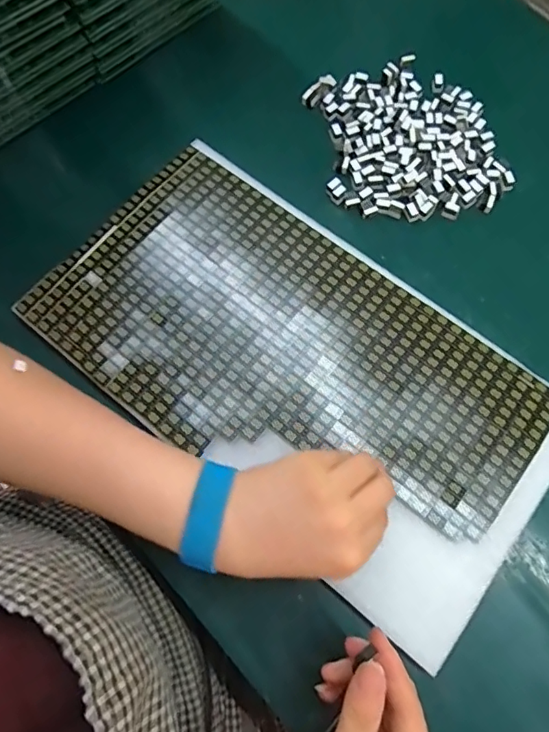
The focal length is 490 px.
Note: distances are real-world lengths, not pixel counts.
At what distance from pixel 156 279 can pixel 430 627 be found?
0.309 m

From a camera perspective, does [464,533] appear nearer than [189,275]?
Yes

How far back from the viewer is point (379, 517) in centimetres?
28.2

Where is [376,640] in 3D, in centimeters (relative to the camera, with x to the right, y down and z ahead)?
(5.6, 15.0, 26.9)

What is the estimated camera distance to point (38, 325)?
14.62 inches

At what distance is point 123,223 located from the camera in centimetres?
39.5

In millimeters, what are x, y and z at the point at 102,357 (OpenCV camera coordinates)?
(-125, -6, 365)

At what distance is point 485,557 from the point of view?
318mm

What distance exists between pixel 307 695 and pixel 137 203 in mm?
377

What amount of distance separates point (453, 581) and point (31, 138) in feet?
1.634

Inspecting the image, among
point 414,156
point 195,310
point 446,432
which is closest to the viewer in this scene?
point 446,432

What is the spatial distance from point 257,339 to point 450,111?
278mm

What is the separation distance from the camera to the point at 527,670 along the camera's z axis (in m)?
0.305

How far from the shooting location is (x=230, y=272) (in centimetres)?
38.2

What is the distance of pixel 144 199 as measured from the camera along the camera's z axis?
403 mm

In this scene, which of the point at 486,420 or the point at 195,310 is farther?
the point at 195,310

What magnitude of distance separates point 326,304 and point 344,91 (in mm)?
217

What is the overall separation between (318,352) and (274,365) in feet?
0.113

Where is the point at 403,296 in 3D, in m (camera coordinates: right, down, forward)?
(0.100, -0.054, 0.373)

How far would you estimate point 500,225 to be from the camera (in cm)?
40.2

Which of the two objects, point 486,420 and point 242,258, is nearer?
point 486,420

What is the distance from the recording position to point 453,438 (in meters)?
0.337

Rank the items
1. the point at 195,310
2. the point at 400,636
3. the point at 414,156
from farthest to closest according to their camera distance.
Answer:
the point at 414,156, the point at 195,310, the point at 400,636
